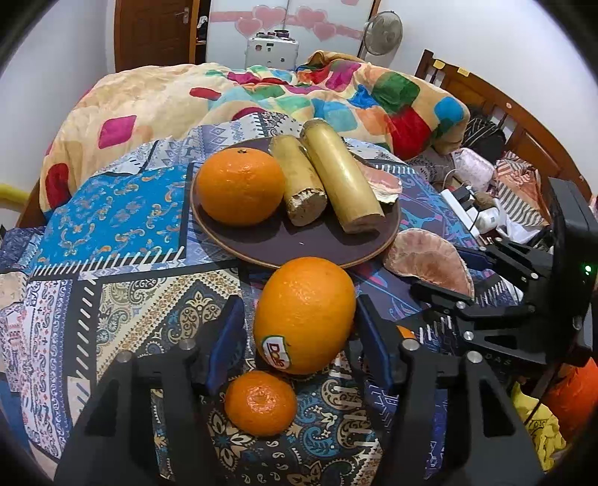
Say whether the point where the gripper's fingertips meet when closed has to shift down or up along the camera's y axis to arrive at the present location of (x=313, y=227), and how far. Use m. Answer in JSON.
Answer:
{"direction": "up", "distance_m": 0.046}

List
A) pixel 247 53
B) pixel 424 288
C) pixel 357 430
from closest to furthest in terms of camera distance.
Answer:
pixel 357 430 → pixel 424 288 → pixel 247 53

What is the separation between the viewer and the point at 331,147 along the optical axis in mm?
189

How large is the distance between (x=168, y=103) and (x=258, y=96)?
23.5cm

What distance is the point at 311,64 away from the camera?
86.5cm

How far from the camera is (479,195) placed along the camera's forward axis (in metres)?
0.646

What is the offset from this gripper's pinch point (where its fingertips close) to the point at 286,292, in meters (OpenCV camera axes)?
(-0.006, -0.013, -0.033)

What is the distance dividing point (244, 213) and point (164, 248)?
7.6cm

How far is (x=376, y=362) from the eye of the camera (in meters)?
0.076

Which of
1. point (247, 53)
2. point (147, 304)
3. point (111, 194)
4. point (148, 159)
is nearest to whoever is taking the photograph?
point (147, 304)

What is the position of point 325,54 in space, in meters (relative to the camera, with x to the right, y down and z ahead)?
(0.115, -0.841, 0.780)

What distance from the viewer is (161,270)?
0.151m

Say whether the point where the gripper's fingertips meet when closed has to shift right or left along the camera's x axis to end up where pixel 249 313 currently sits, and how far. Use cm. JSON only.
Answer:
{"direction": "left", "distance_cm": 3.3}

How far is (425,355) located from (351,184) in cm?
13.8

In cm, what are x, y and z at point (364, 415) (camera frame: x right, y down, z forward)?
(4.0, 10.7, 10.7)

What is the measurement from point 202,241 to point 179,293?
47 mm

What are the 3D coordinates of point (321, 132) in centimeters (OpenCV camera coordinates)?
(2.0, -10.0, 19.4)

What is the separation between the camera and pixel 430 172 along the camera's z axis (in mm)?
622

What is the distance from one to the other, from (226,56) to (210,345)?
6.631 ft

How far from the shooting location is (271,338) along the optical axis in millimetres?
91

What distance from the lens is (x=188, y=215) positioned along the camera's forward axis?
0.188 m

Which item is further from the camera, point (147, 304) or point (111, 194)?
point (111, 194)

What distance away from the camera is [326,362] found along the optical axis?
97mm

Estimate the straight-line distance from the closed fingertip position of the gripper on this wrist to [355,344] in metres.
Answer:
0.051

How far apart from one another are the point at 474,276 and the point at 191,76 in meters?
0.855

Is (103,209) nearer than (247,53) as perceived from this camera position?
Yes
